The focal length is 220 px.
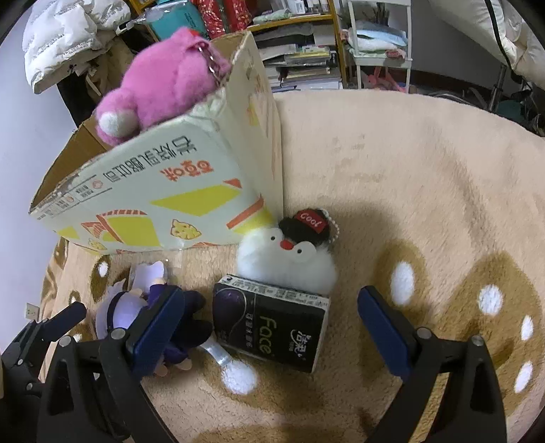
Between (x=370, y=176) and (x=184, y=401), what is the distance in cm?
23.6

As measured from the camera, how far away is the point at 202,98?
0.07 metres

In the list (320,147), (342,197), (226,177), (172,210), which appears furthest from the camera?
(320,147)

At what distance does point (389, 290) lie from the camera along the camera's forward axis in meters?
0.12

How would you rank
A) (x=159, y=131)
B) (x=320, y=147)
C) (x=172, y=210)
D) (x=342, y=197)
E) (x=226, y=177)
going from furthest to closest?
(x=320, y=147) → (x=342, y=197) → (x=172, y=210) → (x=226, y=177) → (x=159, y=131)

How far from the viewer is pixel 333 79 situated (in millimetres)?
727

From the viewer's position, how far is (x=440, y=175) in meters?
0.14

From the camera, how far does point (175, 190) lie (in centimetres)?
10.1

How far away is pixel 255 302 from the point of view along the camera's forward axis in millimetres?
106

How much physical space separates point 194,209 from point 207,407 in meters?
0.14

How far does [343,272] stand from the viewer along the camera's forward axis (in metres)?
0.14

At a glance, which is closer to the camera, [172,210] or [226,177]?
[226,177]

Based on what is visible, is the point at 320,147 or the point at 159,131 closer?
the point at 159,131

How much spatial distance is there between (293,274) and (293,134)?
5.95 inches

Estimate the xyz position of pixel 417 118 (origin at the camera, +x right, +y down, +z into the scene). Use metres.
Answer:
(0.159, -0.114, 0.181)

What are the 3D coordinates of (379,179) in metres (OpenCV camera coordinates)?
(0.086, -0.034, 0.159)

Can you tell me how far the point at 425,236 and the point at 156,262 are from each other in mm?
210

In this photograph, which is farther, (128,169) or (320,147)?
(320,147)

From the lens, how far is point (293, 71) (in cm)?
73.7

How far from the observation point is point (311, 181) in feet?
0.58

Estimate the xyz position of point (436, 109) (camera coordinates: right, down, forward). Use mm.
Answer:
(198, -137, 182)

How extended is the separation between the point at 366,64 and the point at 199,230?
710mm

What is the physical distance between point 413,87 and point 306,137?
1.02 metres
